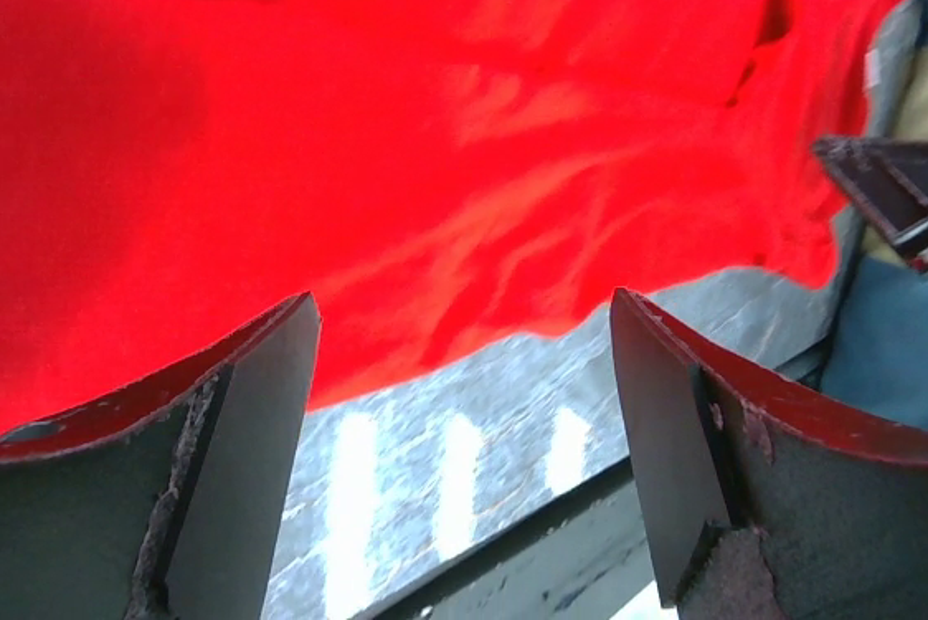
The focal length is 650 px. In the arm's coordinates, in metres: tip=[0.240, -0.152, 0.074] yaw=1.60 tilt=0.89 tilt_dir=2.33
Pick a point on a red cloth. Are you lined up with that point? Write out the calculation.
Red cloth: pixel (453, 81)
Where the gripper would land if it went straight down: (315, 236)
Gap right in the image ~ 0.053 m
Gap up in the image ~ 0.041 m
Image right, in the arm's axes = (cos(yaw), sin(yaw)) = (cos(1.60), sin(1.60)) = (-0.029, 1.000)
Image up, in the arm's axes = (-sin(yaw), cos(yaw)) = (-1.000, -0.029)
Move = gap right * image right + gap up * image up = 0.053 * (-0.029, 1.000) + 0.041 * (-1.000, -0.029) = (-0.043, 0.052) m
New position = tip + move = (0.240, -0.152) + (-0.043, 0.052) = (0.197, -0.100) m
Length of the move = sqrt((-0.043)**2 + 0.052**2) = 0.067 m
Lined up (within 0.02 m)? 0.067 >= 0.02, so no
